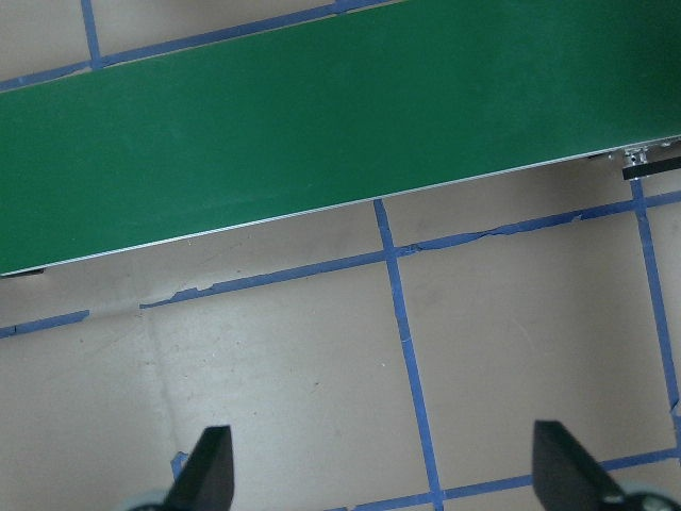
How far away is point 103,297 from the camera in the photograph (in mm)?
490

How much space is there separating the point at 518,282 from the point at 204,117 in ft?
1.061

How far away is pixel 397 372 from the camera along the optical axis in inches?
18.99

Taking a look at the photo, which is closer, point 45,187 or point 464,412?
point 45,187

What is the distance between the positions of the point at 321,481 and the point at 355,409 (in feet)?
0.265

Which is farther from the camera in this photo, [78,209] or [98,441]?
[98,441]

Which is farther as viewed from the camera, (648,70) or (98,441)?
(98,441)

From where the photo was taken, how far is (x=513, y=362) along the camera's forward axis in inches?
18.81

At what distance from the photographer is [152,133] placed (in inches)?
16.07

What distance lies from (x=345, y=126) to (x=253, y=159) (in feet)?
0.261

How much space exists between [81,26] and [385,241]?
0.367m

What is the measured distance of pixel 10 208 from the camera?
1.362 ft

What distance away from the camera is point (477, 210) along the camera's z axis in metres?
0.474

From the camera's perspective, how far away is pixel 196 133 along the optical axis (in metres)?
0.407

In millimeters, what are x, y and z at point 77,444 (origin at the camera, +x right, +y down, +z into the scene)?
(-271, 192, 497)

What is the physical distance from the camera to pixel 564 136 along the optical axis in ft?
1.285

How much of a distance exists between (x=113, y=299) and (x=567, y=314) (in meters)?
0.446

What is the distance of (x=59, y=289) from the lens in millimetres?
492

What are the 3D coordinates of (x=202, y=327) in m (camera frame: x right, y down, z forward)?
(-0.141, 0.072, 0.488)

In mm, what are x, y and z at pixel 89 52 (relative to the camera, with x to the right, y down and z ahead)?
(-251, -199, 483)

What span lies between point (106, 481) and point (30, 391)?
120 mm
